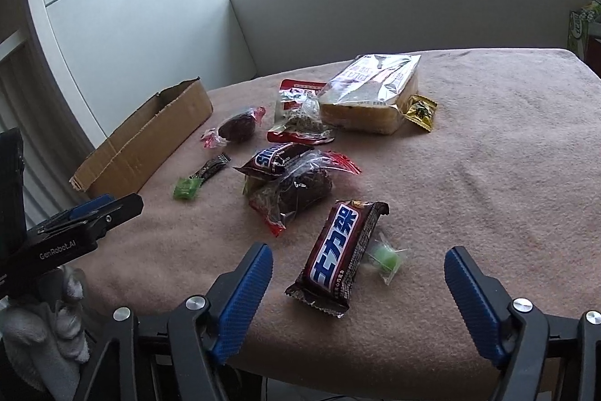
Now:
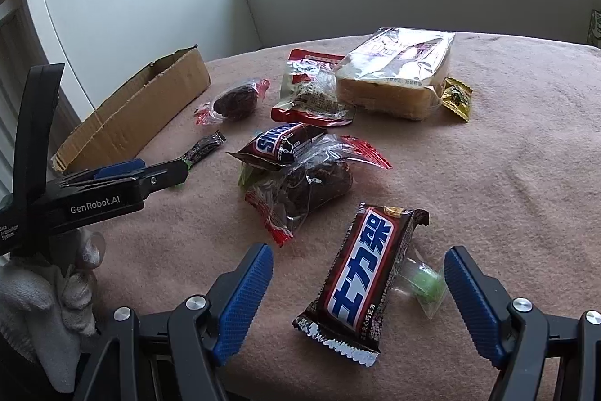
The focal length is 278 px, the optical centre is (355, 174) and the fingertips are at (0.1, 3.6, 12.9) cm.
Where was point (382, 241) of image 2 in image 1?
[350, 225]
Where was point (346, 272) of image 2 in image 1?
[323, 249]
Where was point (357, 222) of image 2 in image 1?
[332, 213]
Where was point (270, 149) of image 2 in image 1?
[266, 163]
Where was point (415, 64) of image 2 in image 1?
[382, 87]
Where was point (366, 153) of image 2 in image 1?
[342, 163]
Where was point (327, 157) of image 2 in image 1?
[310, 167]
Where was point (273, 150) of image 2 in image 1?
[269, 164]
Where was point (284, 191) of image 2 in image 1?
[278, 195]
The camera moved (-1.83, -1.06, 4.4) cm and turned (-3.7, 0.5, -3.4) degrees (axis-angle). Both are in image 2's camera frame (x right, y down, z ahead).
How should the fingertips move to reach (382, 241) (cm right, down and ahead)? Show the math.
In image 1: (350, 225)
Lens distortion: small
Corrected for the turn = (350, 225) rotated by (3.7, -0.5, 3.4) degrees = (345, 206)
Parallax in x = 345 - 382 = -37 px
Pixels from centre = 345 - 355 = -10 px
Depth = (focal length * move right - pixels from centre * move ahead) / parallax = (278 * (-1.83) - (-10) * 4.4) / (-37) = (-508.74 - (-44)) / (-37) = -464.74 / (-37) = 12.6 cm
Right of the camera = (x - centre x) * depth / focal length = (382 - 355) * 12.6 / 278 = 1.2 cm
Down from the camera = (y - centre y) * depth / focal length = (241 - 174) * 12.6 / 278 = 3.0 cm
Offset = (right, down, depth) - fingertips = (1.2, 3.0, 12.6) - (0.1, 3.6, 12.9) = (1.1, -0.6, -0.3) cm
Would the fingertips close on that exact spot? yes
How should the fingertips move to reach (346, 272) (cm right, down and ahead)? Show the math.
In image 1: (323, 249)
Lens distortion: small
Corrected for the turn = (323, 249) rotated by (3.7, -0.5, 3.4) degrees = (317, 228)
Parallax in y = 228 - 272 = -44 px
Pixels from centre = 228 - 174 = 54 px
Depth = (focal length * move down - pixels from centre * move ahead) / parallax = (278 * (-1.06) - 54 * 4.4) / (-44) = (-294.68 - 237.6) / (-44) = -532.28 / (-44) = 12.1 cm
Right of the camera = (x - centre x) * depth / focal length = (346 - 355) * 12.1 / 278 = -0.4 cm
Down from the camera = (y - centre y) * depth / focal length = (272 - 174) * 12.1 / 278 = 4.3 cm
Offset = (right, down, depth) - fingertips = (-0.4, 4.3, 12.1) - (0.1, 3.6, 12.9) = (-0.5, 0.7, -0.8) cm
Would the fingertips close on that exact spot? yes
